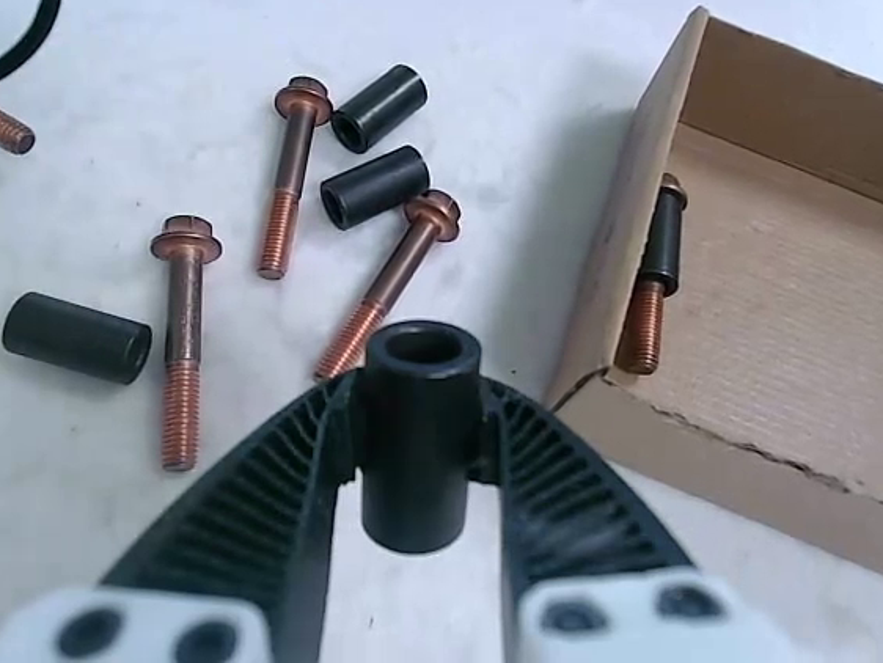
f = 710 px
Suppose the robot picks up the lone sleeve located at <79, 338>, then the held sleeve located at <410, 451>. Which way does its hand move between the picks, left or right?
right
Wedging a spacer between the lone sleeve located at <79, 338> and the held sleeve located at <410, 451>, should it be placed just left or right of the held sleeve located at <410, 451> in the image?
left
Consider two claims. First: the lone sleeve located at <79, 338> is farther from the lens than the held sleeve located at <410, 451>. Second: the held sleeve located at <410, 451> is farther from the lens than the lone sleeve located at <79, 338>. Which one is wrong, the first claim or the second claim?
the second claim
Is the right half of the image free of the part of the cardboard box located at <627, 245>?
no
